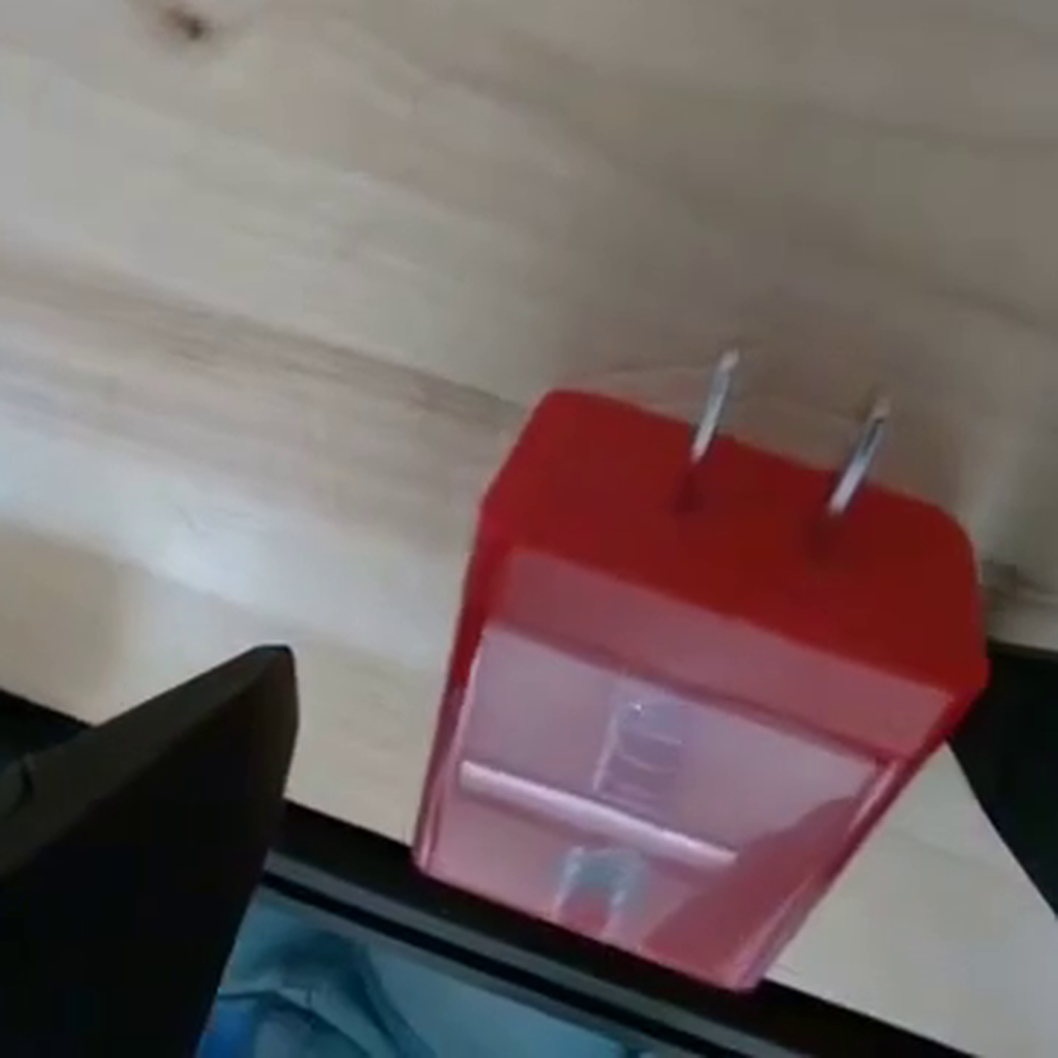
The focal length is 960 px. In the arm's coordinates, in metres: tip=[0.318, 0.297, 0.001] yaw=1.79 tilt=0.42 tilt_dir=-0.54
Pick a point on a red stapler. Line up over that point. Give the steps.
Red stapler: at (697, 692)
Where the gripper would land: (636, 687)
Error right in the picture ~ 0.008 m
Error up in the picture ~ 0.018 m
Picture right, in the arm's axes = (cos(yaw), sin(yaw)) = (cos(1.79), sin(1.79)) = (-0.217, 0.976)
Picture up, in the arm's axes = (-sin(yaw), cos(yaw)) = (-0.976, -0.217)
Move = error right * picture right + error up * picture up = 0.008 * (-0.217, 0.976) + 0.018 * (-0.976, -0.217) = (-0.019, 0.004) m
Target = tip + move = (0.318, 0.297) + (-0.019, 0.004) = (0.299, 0.301) m
Length of the move = sqrt((-0.019)**2 + 0.004**2) = 0.019 m
Lined up before moving (within 0.02 m)? 0.019 < 0.02, so yes
